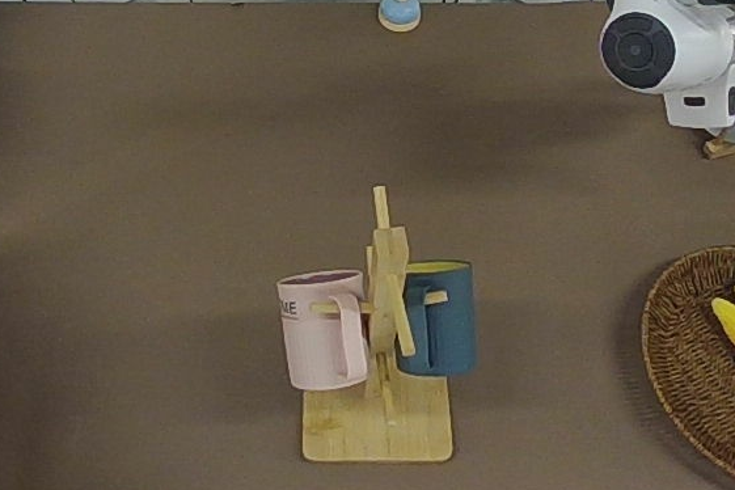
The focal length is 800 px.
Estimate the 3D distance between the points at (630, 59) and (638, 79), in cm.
2.0
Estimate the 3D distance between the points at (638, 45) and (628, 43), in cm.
1.0
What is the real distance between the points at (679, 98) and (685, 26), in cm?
15.0
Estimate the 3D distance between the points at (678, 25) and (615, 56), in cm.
6.1
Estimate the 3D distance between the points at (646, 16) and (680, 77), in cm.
6.7
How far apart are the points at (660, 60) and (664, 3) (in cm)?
5.6
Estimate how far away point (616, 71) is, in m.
0.757
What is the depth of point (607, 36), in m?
0.753
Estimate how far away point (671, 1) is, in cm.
74.4
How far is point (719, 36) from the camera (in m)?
0.786
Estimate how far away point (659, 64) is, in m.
0.726
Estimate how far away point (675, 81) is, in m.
0.740
